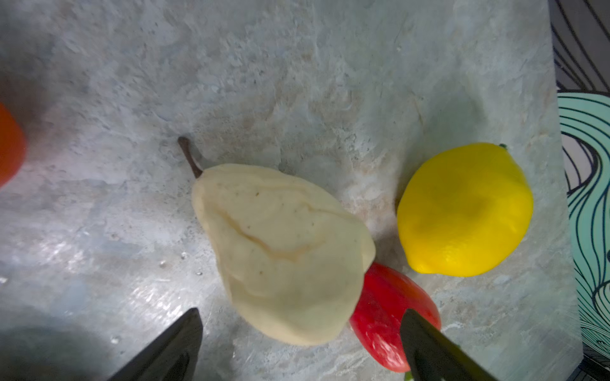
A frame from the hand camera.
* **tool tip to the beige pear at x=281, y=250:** 4.0cm.
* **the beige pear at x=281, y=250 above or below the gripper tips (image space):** Above.
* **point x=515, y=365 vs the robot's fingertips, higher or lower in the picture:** Lower.
